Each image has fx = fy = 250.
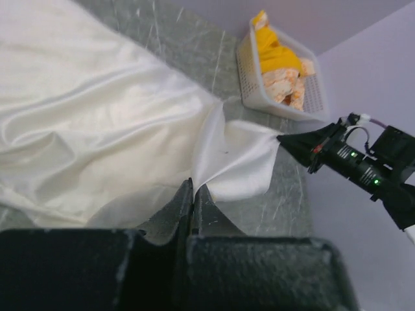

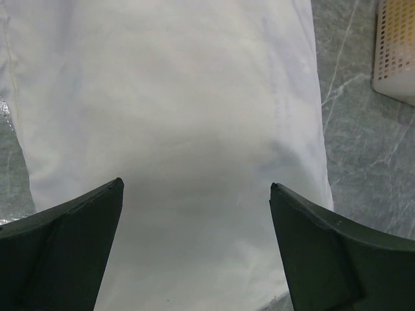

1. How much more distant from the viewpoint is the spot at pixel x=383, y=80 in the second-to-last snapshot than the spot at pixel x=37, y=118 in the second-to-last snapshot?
about 40.9 cm
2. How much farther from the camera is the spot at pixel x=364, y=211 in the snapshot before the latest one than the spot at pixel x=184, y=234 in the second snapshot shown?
44.8 cm
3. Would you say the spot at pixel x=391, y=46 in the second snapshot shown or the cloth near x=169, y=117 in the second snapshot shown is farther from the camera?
the spot at pixel x=391, y=46 in the second snapshot shown
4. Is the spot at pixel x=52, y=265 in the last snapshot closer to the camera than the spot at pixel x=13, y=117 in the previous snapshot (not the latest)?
yes
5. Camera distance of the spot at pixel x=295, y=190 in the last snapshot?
about 31.9 cm
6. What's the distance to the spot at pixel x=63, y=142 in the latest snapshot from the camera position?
about 23.4 cm
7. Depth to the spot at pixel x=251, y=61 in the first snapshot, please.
about 67.4 cm
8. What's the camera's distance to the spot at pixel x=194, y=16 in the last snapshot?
about 23.8 cm
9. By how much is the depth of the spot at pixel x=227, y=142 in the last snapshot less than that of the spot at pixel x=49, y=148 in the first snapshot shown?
8.8 cm
